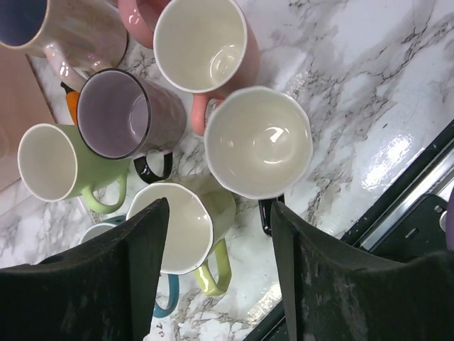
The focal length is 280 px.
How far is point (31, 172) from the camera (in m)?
0.300
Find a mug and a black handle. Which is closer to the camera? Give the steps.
Mug: at (59, 170), depth: about 31.4 cm
Black handle: at (145, 173), depth: about 28.0 cm
Comparison: 28.0 < 31.4
Answer: black handle
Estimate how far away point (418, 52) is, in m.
0.267
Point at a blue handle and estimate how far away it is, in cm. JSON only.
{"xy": [159, 312], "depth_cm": 28.5}
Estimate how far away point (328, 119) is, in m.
0.297
